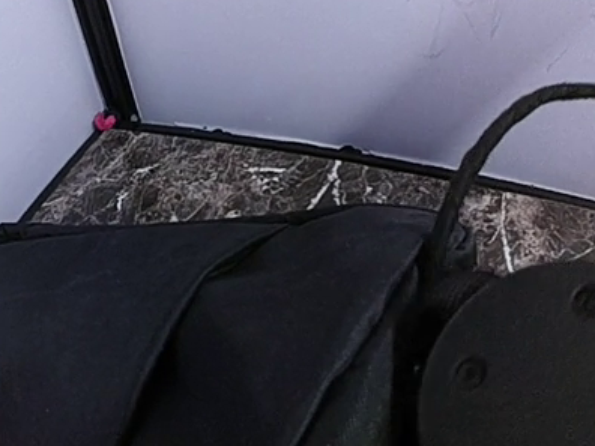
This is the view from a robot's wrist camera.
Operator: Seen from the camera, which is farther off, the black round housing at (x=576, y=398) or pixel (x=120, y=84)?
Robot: Pixel (x=120, y=84)
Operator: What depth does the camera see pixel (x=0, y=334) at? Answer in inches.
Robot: Roughly 10.1 in
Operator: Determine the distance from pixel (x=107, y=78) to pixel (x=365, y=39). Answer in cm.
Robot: Roughly 33.9 cm
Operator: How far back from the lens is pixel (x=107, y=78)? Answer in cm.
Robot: Roughly 62.7 cm
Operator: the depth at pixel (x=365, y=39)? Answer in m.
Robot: Roughly 0.511 m
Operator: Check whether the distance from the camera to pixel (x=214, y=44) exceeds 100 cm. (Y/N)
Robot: N
